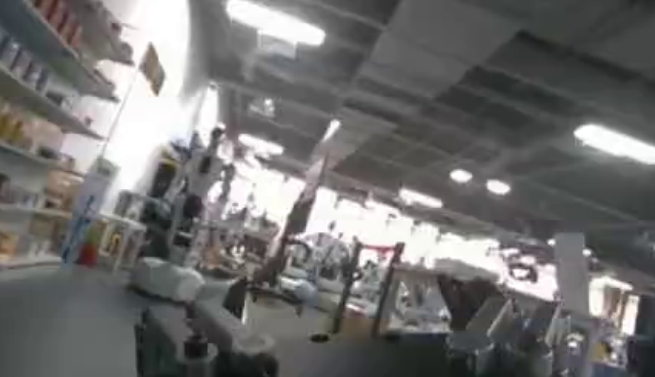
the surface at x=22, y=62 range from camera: 9.6 feet.
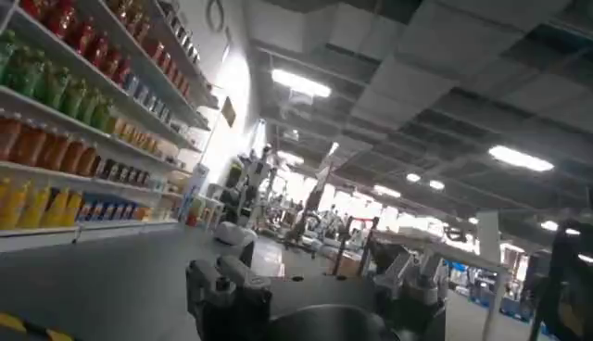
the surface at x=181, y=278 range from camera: 7.8 feet.
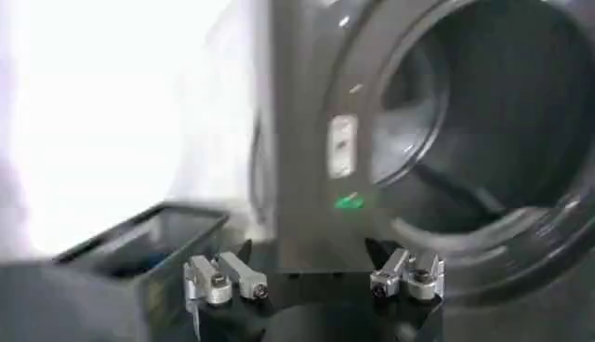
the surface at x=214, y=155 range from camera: 4.0 feet.
